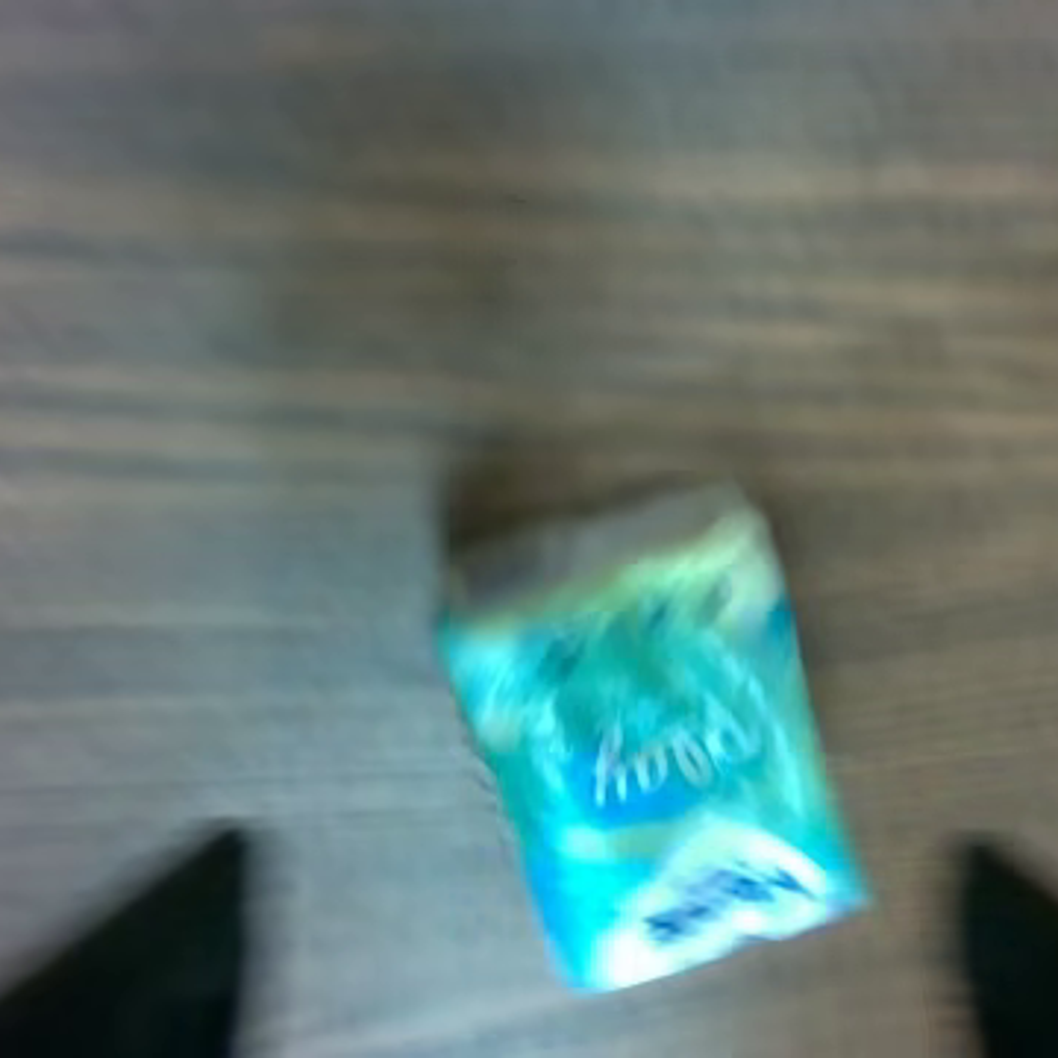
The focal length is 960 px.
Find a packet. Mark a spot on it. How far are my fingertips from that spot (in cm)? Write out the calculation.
Where the fingertips would meet: pixel (627, 875), depth ~ 9.5 cm
Packet: pixel (621, 656), depth ~ 13.9 cm
Ahead = object depth - fingertip depth = 13.9 - 9.5 = 4.4 cm
Right of the fingertips ~ -0.1 cm
Down from the fingertips ~ -1.6 cm
Distance = sqrt(ahead**2 + right**2 + down**2) = sqrt(4.4**2 + (-0.1)**2 + (-1.6)**2) = 4.7 cm
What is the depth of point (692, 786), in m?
0.148
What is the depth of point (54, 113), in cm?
12.4
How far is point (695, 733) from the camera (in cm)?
14.5
